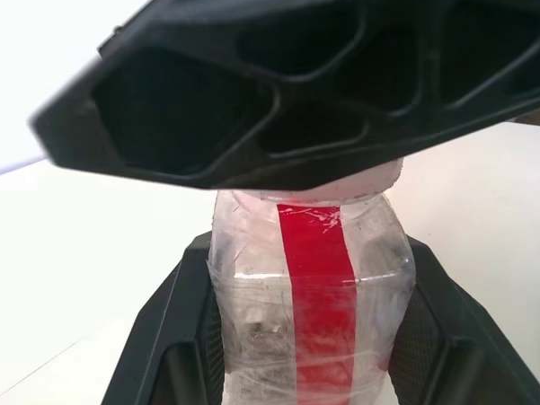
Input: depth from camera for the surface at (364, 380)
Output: around 0.070 m
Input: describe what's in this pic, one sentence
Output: A black gripper is around a clear, bottle-like container with a red stripe, against a mostly white background.
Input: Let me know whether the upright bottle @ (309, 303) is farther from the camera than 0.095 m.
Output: no
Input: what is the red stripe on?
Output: the clear bottle-like container
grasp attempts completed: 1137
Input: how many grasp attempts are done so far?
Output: 1137 grasp attempts
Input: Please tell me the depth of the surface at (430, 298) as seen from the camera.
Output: around 0.061 m
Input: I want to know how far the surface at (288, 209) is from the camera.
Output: around 0.064 m
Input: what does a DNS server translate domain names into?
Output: IP addresses
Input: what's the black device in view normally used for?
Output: It's used for grabbing and holding objects.
